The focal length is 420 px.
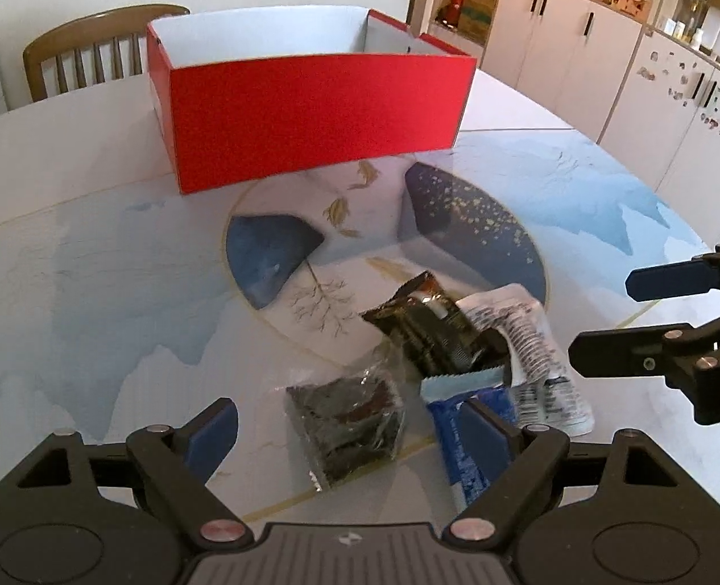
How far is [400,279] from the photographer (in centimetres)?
28.8

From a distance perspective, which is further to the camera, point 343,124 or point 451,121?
point 451,121

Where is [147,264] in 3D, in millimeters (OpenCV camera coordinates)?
(-144, -20, 264)

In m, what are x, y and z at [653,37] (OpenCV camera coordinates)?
(1.413, -1.228, 1.394)

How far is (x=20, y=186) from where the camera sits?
307 mm

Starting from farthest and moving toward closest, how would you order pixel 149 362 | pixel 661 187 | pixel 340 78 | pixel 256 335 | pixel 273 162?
pixel 661 187
pixel 273 162
pixel 340 78
pixel 256 335
pixel 149 362

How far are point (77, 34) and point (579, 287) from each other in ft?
3.833

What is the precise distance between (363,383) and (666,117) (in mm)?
2146

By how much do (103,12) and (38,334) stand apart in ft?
3.346

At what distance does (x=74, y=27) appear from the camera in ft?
2.355

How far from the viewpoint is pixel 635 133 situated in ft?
5.578

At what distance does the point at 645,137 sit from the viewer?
1.656 meters

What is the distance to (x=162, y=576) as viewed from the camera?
4.4 cm

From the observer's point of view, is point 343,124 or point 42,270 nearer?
point 42,270

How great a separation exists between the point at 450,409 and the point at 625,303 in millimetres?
218

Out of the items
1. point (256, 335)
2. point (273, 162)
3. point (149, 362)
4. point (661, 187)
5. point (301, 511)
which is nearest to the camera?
point (301, 511)

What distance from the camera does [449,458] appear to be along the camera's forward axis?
19.2 cm

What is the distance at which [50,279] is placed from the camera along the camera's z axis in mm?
242

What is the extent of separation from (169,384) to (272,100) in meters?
0.215

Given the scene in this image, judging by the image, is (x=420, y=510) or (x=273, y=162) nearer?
(x=420, y=510)

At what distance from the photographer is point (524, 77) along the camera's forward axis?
2.209m

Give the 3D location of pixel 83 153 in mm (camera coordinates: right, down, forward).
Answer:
(-280, -144, 352)

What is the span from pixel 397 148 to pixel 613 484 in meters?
0.376
